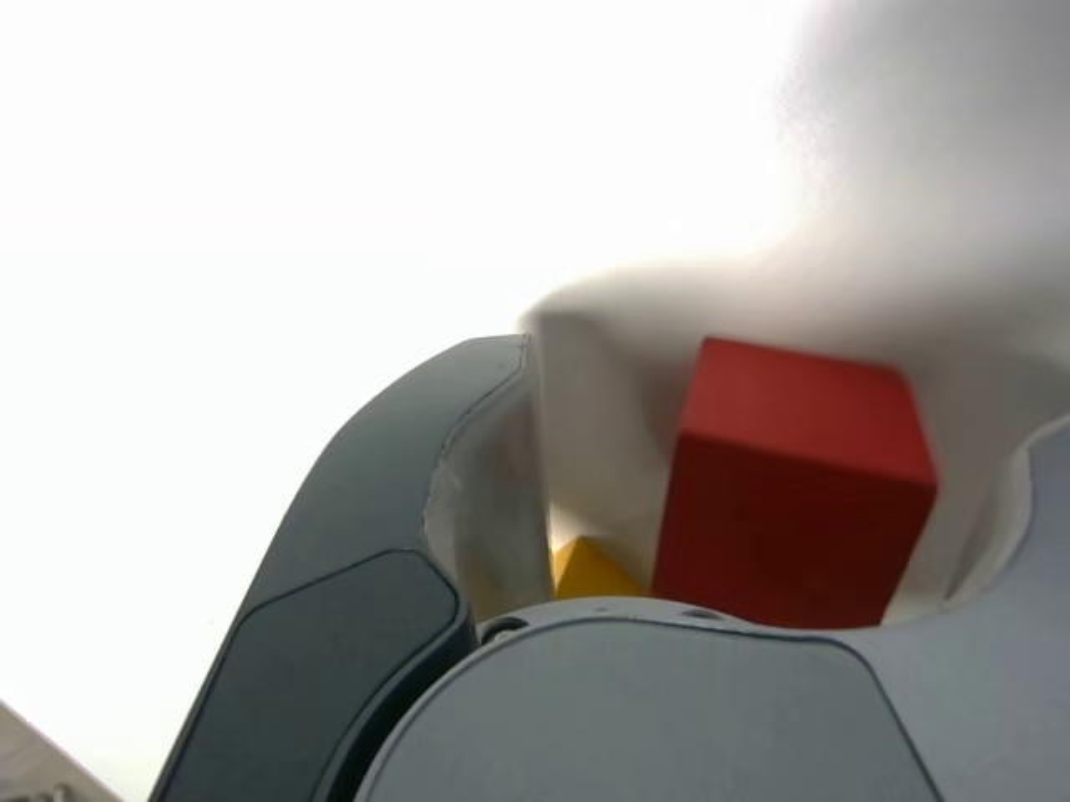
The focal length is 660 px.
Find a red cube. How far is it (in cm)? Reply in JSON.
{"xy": [799, 500], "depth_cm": 10.7}
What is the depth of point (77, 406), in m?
0.227
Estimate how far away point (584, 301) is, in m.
0.144
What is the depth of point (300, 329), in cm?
17.5
